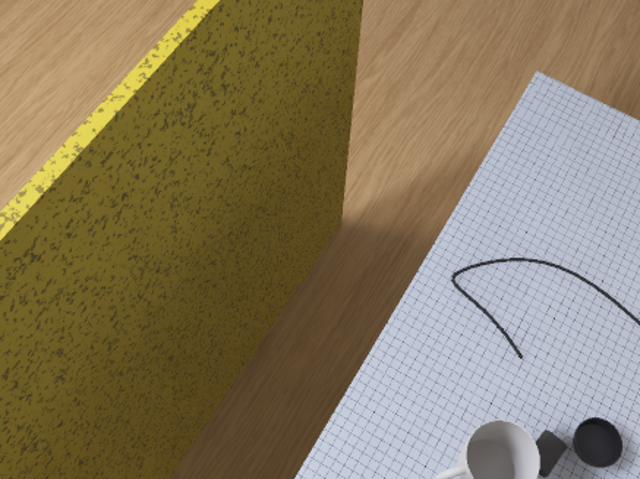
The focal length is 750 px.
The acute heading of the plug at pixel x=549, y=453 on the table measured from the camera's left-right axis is 49 degrees.
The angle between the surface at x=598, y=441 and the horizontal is 0 degrees.
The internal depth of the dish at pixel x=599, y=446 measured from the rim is 18mm.
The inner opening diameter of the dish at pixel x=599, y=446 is 56mm.
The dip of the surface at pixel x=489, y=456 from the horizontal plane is 0 degrees.
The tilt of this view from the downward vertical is 25 degrees.
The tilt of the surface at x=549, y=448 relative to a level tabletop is 0 degrees.
